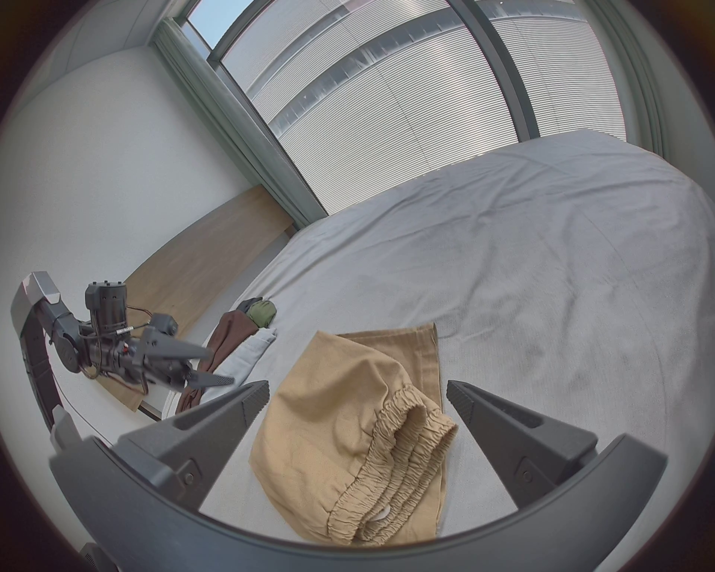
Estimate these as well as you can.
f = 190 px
### Given point column 482, row 175 and point column 294, row 271, return the one farther from the camera. Use a full sentence.
Out of point column 482, row 175 and point column 294, row 271, the one further from the camera is point column 294, row 271.

### Find the distance between point column 474, row 163 and point column 233, row 124. Use a full sentence.
Measured point to point, point column 474, row 163 and point column 233, row 124 are 143.3 cm apart.

### For the log: distance between point column 361, row 403 and point column 279, row 218? Use a full sentence.
The segment joining point column 361, row 403 and point column 279, row 218 has a length of 140.3 cm.

### From where this photo was taken, how far away is point column 361, row 403? Tell me briefly.
The depth of point column 361, row 403 is 19.7 cm.

### Find the distance between point column 482, row 175 and point column 294, row 271. Use a full sentence.
The actual distance between point column 482, row 175 and point column 294, row 271 is close to 77.1 cm.

### which of point column 279, row 218 and point column 474, row 163 does the camera see from farther away
Use a full sentence.
Of point column 279, row 218 and point column 474, row 163, the one sitting further away is point column 279, row 218.

